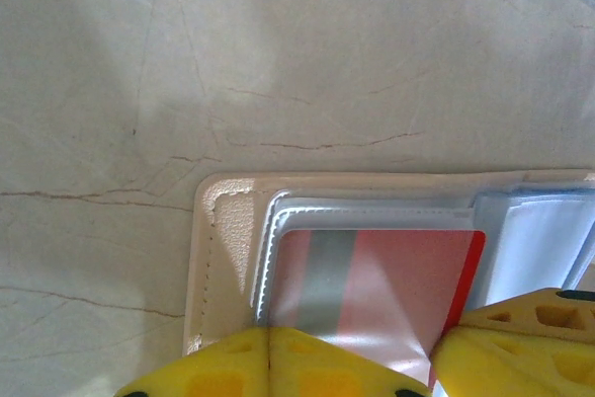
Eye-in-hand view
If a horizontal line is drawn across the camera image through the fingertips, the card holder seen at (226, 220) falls above it.
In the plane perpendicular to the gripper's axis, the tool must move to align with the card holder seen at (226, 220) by 0.009m left and 0.033m up.
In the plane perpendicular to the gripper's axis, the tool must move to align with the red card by 0.025m right and 0.013m up.
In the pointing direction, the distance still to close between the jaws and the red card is 0.010m.
